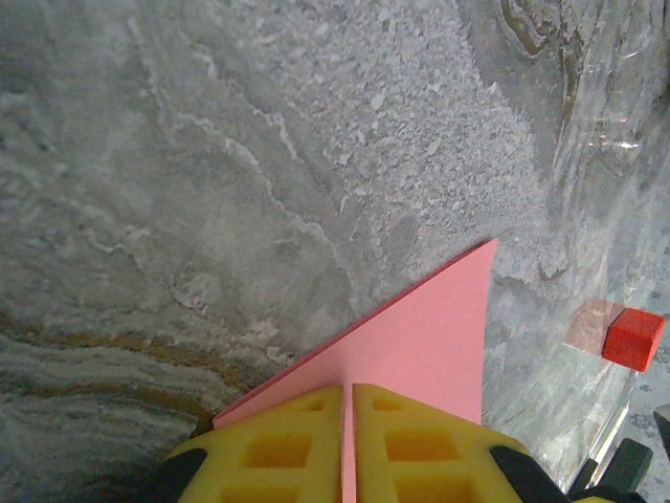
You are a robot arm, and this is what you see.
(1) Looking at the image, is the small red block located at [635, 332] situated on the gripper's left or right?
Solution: right
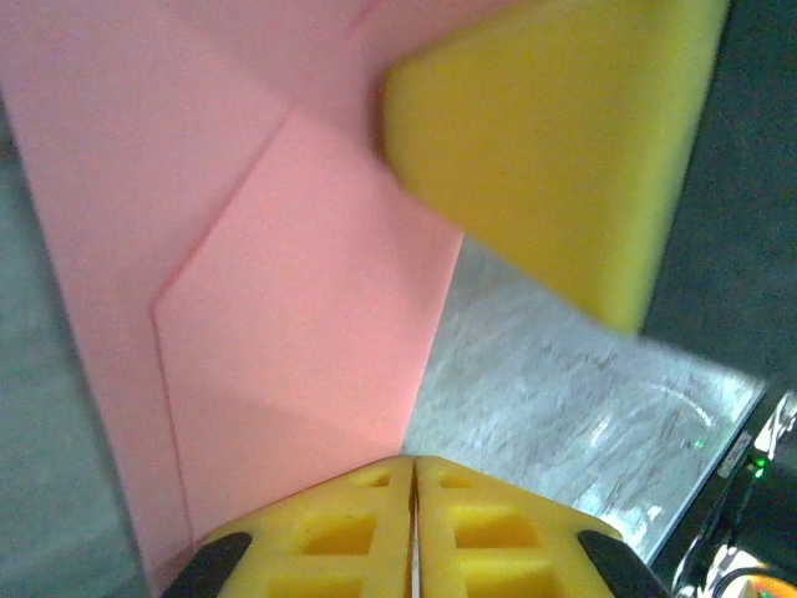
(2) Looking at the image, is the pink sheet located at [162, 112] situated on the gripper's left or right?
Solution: left
